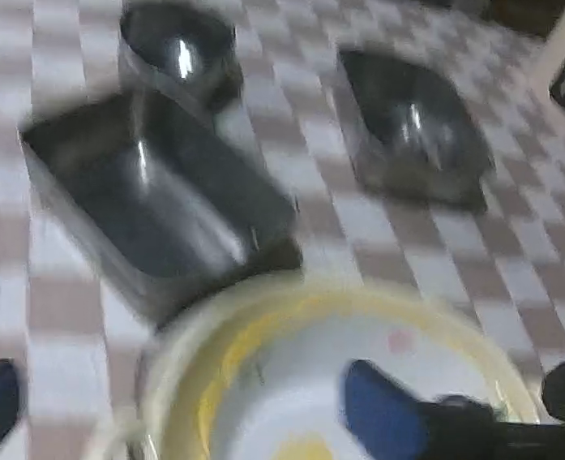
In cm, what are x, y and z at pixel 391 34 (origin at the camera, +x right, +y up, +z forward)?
(11.9, 20.2, 60.6)

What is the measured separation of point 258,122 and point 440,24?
352 millimetres

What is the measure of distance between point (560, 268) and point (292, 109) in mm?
245

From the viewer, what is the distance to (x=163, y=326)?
0.987 feet

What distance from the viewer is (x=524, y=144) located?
1.801 feet

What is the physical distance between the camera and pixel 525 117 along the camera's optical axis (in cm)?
58.6

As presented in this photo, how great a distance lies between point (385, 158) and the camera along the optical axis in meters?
0.385

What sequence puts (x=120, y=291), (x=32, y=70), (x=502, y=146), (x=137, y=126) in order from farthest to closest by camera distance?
(x=502, y=146), (x=32, y=70), (x=137, y=126), (x=120, y=291)

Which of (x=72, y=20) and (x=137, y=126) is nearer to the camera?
(x=137, y=126)

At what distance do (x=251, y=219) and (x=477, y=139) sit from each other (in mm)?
200

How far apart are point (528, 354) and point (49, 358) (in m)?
0.293

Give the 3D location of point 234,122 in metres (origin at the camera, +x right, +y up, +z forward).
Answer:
(-0.033, 0.076, 0.427)

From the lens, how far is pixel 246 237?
34.8 cm

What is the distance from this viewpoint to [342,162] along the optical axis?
17.20 inches

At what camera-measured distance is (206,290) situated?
285 mm

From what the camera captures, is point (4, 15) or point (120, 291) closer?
point (120, 291)

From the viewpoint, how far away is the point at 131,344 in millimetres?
288

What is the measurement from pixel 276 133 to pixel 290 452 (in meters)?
0.246

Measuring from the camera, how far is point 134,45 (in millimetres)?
424

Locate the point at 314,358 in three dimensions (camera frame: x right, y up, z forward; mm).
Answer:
(15, -56, 264)

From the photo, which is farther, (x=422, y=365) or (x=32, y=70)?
(x=32, y=70)

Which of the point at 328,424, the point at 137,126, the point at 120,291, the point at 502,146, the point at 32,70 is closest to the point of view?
the point at 328,424

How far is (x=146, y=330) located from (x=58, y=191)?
0.082m
